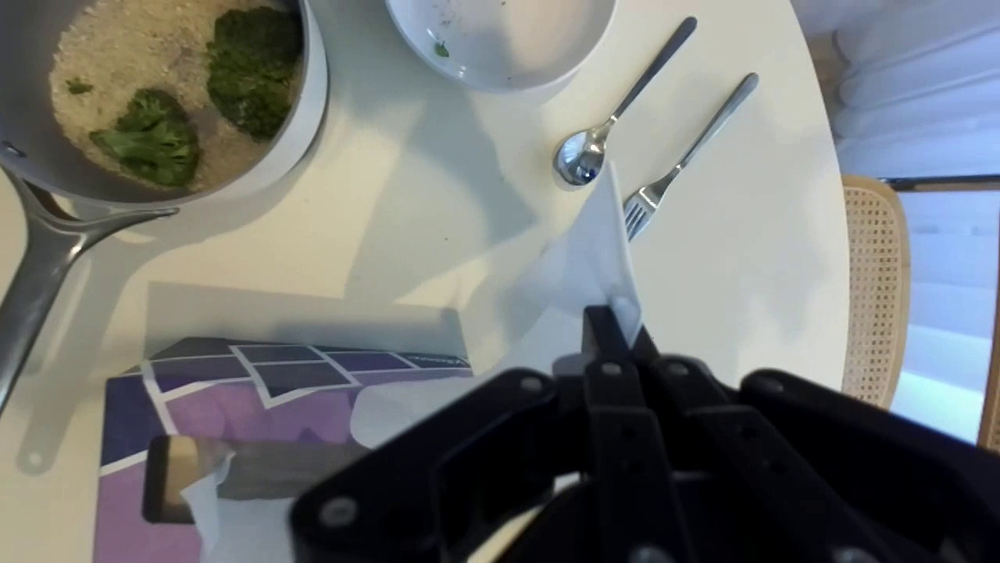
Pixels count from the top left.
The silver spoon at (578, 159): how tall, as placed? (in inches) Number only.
0.9

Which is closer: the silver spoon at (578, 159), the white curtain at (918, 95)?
silver spoon

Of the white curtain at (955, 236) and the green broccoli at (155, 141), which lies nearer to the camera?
green broccoli

